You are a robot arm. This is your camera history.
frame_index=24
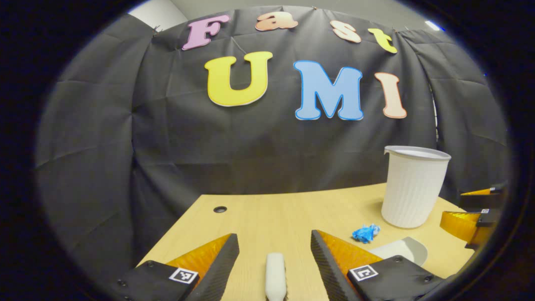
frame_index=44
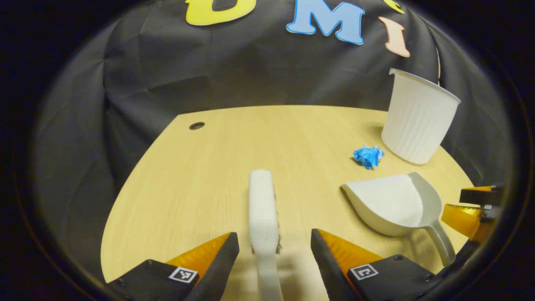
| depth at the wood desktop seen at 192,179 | 33 centimetres |
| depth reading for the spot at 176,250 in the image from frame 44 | 18 centimetres |
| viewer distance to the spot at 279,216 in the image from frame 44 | 25 centimetres |
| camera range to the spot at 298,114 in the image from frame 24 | 72 centimetres |
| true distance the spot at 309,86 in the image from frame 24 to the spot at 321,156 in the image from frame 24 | 39 centimetres |
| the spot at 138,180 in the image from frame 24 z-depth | 73 centimetres |
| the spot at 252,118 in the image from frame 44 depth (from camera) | 58 centimetres |
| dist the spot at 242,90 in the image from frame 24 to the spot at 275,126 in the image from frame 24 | 25 centimetres |
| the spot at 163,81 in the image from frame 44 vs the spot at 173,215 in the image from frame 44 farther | the spot at 163,81 in the image from frame 44 |
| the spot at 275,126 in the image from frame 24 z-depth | 74 centimetres |
